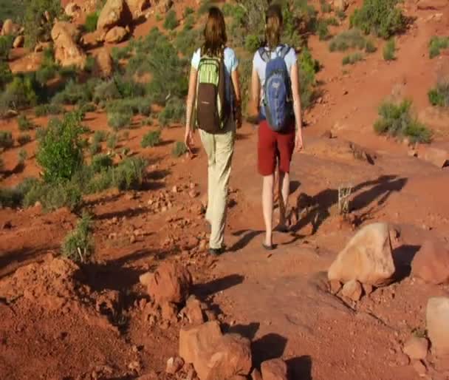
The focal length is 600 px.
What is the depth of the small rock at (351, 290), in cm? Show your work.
Endpoints: (353, 279), (353, 301)
Real size ~ 15.9 cm
Apparent size = 301 - 279 = 22 px
Distance from the camera = focal length * real size / apparent size = 600 * 15.9 / 22 = 433.6 cm
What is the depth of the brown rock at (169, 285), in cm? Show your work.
Endpoints: (147, 284), (192, 284)
Real size ~ 30.9 cm
Apparent size = 192 - 147 = 45 px
Distance from the camera = focal length * real size / apparent size = 600 * 30.9 / 45 = 412.0 cm
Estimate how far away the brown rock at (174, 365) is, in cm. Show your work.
Endpoints: (166, 364), (183, 364)
Real size ~ 10.4 cm
Apparent size = 183 - 166 = 17 px
Distance from the camera = focal length * real size / apparent size = 600 * 10.4 / 17 = 367.1 cm
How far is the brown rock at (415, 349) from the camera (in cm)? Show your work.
Endpoints: (403, 347), (428, 347)
Real size ~ 15.8 cm
Apparent size = 428 - 403 = 25 px
Distance from the camera = focal length * real size / apparent size = 600 * 15.8 / 25 = 379.2 cm
